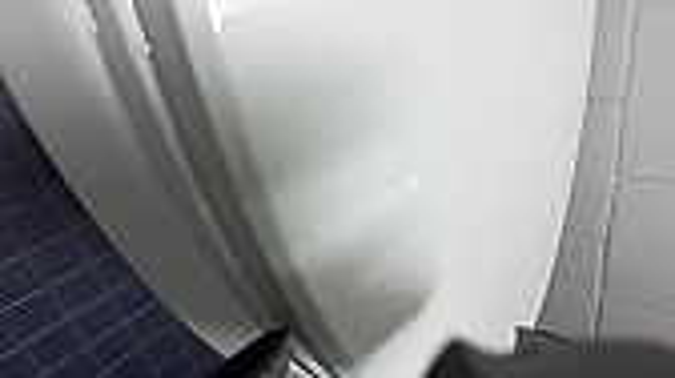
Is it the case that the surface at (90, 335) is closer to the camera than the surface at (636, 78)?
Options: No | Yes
No
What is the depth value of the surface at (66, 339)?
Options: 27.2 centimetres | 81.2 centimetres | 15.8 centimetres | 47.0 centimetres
47.0 centimetres
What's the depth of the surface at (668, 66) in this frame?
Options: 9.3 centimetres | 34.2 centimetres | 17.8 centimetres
34.2 centimetres
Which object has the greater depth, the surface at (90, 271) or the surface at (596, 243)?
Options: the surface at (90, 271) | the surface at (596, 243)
the surface at (90, 271)
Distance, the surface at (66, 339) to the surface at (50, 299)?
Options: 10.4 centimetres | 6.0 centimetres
6.0 centimetres
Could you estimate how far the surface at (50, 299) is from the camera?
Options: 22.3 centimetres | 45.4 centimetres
45.4 centimetres
